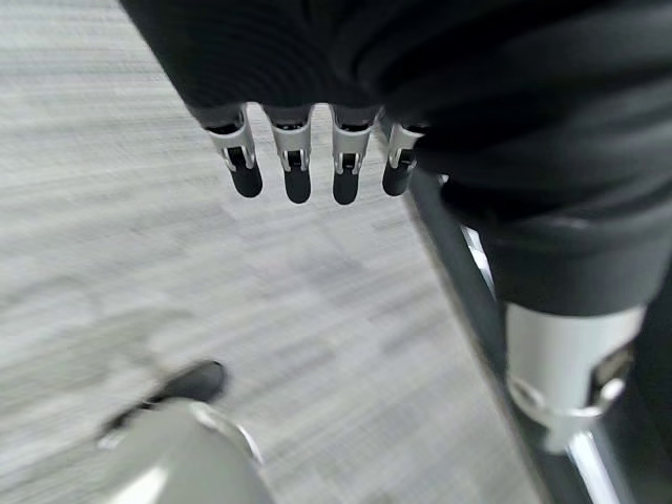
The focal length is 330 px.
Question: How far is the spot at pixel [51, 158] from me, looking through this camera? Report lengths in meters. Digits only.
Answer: 0.538

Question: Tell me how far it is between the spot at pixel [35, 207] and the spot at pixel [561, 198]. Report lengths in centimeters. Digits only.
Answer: 69.8

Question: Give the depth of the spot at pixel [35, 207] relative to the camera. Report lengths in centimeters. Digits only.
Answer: 51.2

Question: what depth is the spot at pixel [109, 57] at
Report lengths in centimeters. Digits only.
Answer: 61.6

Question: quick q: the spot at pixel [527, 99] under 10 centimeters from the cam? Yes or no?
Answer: yes

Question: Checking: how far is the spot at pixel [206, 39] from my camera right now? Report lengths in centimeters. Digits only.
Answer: 6.2

